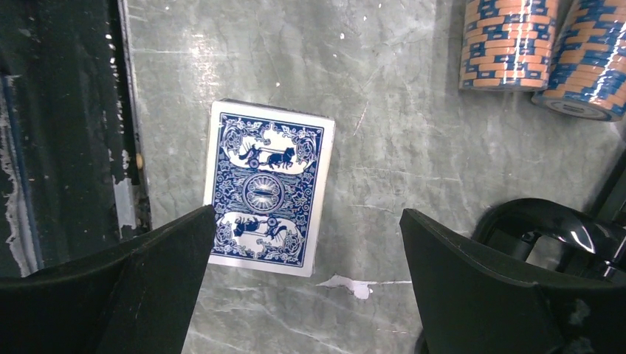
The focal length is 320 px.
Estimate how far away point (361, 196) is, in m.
0.20
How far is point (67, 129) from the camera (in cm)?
18.4
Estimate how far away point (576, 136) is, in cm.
18.9
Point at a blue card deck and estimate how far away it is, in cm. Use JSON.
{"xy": [270, 143], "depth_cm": 17.0}
